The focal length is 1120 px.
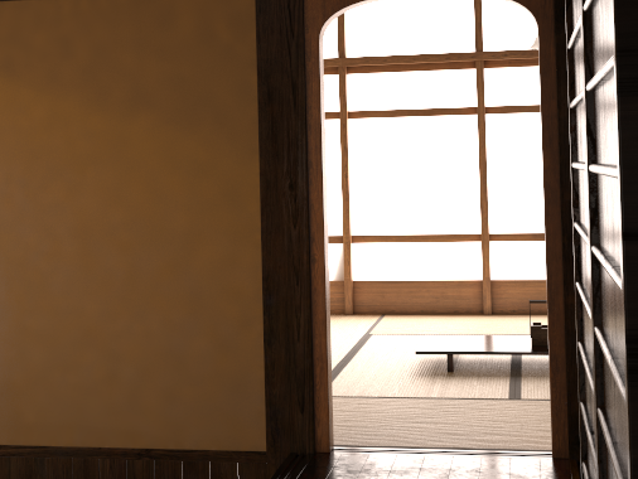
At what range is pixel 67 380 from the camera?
505 cm

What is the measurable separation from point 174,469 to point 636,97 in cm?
361

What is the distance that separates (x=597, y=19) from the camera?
96.3 inches

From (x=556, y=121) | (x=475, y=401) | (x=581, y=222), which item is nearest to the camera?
(x=581, y=222)

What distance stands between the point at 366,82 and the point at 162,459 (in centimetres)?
863

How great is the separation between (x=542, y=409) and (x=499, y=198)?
7.50 metres

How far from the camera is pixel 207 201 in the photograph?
16.0 feet

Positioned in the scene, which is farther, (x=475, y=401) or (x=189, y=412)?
(x=475, y=401)

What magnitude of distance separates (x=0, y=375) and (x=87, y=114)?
1.24 metres

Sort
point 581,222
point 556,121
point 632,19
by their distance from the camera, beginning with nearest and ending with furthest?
point 632,19
point 581,222
point 556,121

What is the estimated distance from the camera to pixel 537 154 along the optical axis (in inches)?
507

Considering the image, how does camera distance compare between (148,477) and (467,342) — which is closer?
(148,477)

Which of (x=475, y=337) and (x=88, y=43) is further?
(x=475, y=337)

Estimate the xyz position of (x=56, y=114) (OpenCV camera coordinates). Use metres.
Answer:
(-1.18, -0.56, 4.97)

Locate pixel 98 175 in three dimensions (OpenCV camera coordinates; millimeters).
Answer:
(-978, -283, 4951)

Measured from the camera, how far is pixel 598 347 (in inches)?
107

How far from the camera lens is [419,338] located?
25.6ft

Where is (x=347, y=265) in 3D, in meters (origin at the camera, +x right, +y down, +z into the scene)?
(0.23, 0.20, 9.02)

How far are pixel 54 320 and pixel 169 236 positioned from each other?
25.9 inches

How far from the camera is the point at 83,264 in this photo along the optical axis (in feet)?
16.4

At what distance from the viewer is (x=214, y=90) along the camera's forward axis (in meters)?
4.83

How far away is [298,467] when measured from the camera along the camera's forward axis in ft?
15.2

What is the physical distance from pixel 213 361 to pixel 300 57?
1368 millimetres
